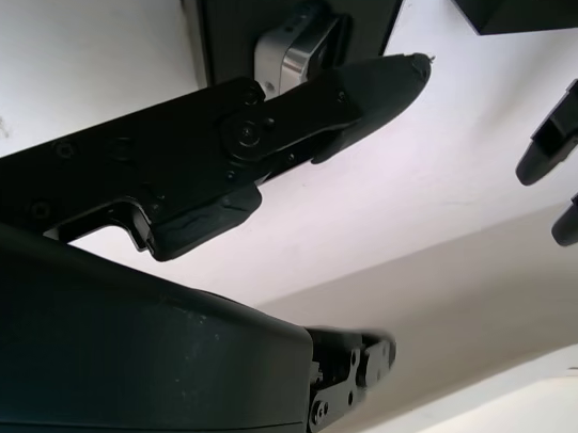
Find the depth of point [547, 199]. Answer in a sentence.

The camera is 0.673 m from point [547, 199].

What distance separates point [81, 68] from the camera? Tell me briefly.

Estimated at 0.197 m.

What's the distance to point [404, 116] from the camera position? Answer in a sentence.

I'd say 0.326 m.

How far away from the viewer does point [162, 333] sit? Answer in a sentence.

I'd say 0.062 m.

